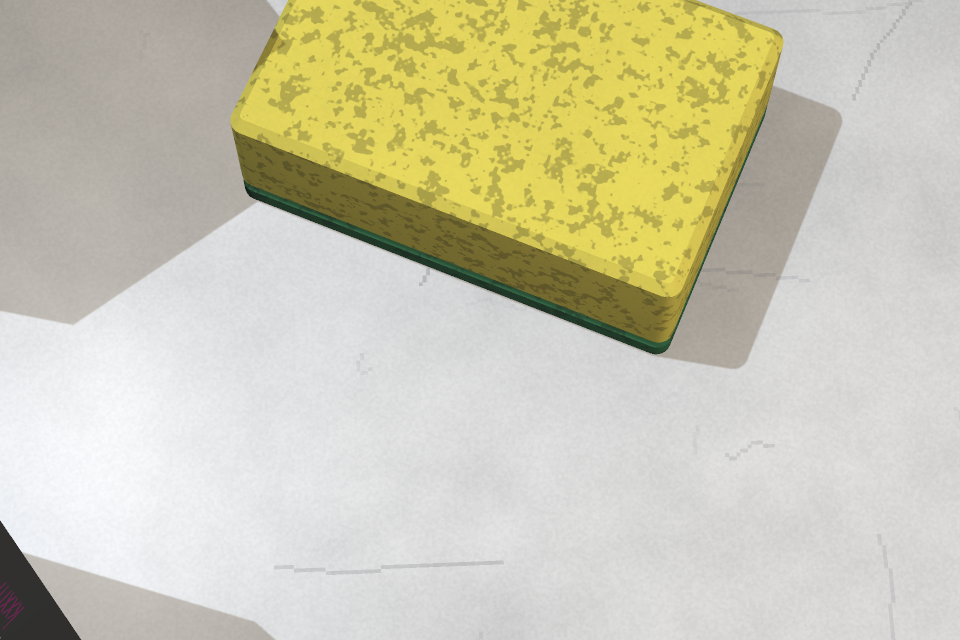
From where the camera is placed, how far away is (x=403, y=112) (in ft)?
1.54

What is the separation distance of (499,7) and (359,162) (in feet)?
0.14

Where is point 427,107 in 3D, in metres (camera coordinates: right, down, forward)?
(-0.010, -0.040, 0.470)

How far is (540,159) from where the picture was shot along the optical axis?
466mm

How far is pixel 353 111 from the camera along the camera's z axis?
469mm

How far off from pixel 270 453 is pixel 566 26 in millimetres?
101

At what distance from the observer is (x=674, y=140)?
1.533 ft

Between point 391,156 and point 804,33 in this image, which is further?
point 804,33

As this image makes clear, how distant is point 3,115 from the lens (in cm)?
50.7

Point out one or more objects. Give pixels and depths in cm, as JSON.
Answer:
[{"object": "sponge", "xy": [516, 141], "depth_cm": 46.7}]

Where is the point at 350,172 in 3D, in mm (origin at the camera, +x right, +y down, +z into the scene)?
(-24, -28, 467)

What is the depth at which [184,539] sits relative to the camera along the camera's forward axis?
1.564 ft

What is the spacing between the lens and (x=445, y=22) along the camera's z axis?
476 millimetres

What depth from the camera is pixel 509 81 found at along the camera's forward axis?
47.2 centimetres

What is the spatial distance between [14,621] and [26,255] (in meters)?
0.15

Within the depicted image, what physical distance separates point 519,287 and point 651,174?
0.04m
